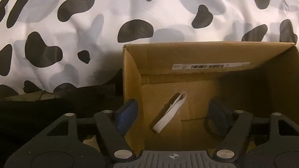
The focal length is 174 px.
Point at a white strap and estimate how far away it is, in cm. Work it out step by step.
Position in the image: (171, 113)
Edges: (155, 132), (186, 92)
Size in the image = √((186 - 155)² + (132 - 92)²) = 51 px
Physical size ≈ 9.8 cm
Distance from the camera = focal length × physical size / size in the image = 174 × 9.8 / 51 = 33.4 cm
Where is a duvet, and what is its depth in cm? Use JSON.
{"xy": [81, 6], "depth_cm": 21.9}
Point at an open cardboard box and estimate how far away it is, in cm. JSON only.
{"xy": [207, 47], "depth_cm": 20.7}
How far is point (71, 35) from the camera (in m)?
0.218
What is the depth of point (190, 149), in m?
0.303
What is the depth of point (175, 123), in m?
0.317
